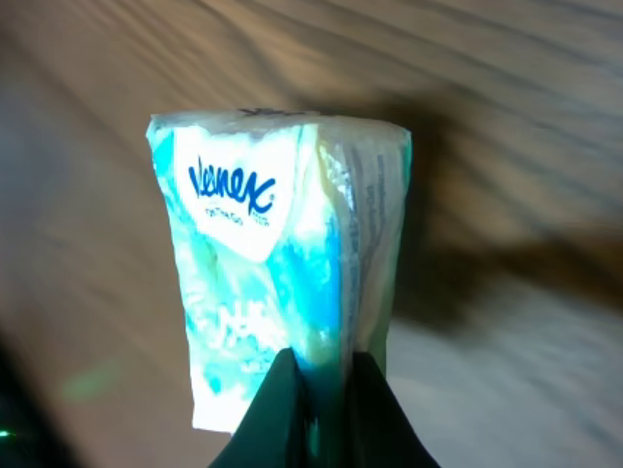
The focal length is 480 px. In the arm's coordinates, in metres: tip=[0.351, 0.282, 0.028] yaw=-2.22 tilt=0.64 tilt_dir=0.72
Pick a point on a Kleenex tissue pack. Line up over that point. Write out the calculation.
Kleenex tissue pack: at (282, 182)
Going straight down, the gripper lands at: (420, 305)
Offset right in the image ≈ -0.005 m
Offset up in the image ≈ 0.041 m
Image right, in the arm's axes = (cos(yaw), sin(yaw)) = (cos(-2.22), sin(-2.22)) = (-0.605, -0.797)
Image up, in the arm's axes = (-sin(yaw), cos(yaw)) = (0.797, -0.605)
Move = offset right * image right + offset up * image up = -0.005 * (-0.605, -0.797) + 0.041 * (0.797, -0.605) = (0.036, -0.021) m
Target = tip + move = (0.351, 0.282) + (0.036, -0.021) = (0.387, 0.261) m
Distance to move = sqrt(0.036^2 + (-0.021)^2) = 0.042 m
Lined up before moving (within 0.02 m)? 0.042 >= 0.02, so no
